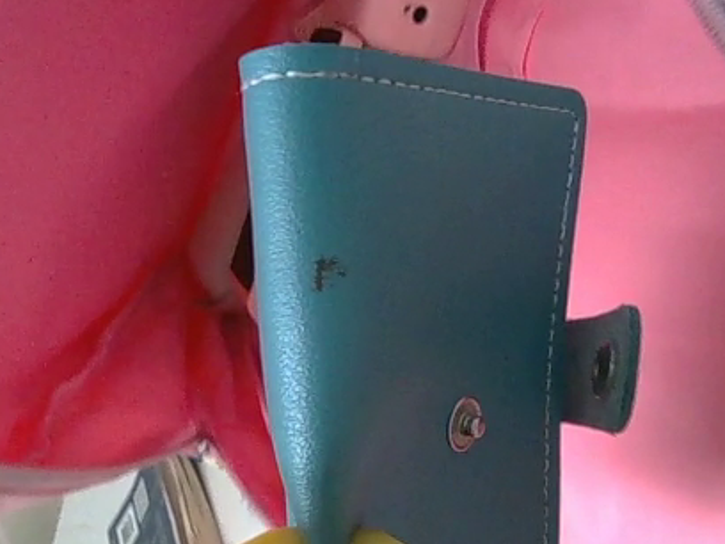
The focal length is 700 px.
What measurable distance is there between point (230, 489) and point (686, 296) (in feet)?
1.055

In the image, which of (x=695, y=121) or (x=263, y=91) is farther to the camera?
(x=695, y=121)

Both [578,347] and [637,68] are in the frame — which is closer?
[578,347]

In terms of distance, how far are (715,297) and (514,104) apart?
157mm

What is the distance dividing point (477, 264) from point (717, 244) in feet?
0.524

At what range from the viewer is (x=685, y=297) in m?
0.234

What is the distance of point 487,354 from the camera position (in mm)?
106

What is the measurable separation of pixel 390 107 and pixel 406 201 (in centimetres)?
1.2

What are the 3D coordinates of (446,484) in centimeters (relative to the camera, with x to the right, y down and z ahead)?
(1.2, 3.1, 10.0)

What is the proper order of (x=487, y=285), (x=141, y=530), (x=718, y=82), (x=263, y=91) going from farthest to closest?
(x=141, y=530)
(x=718, y=82)
(x=487, y=285)
(x=263, y=91)

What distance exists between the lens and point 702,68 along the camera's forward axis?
23.9 centimetres

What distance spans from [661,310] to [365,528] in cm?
18.2

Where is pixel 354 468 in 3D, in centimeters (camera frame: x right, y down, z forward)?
(-0.1, 2.4, 8.5)

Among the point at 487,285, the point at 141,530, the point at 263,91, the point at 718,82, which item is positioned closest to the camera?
the point at 263,91

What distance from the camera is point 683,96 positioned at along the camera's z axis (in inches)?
9.57

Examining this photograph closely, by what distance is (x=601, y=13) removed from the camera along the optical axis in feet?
0.888

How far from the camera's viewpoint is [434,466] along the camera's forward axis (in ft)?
0.321

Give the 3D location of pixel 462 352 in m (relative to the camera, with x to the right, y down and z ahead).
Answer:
(0.014, 0.012, 0.101)

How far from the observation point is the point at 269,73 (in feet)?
0.261

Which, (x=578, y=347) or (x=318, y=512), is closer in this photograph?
(x=318, y=512)

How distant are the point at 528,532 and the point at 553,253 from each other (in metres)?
0.048

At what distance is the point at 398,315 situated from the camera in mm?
91

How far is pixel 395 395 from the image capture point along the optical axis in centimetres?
9.1
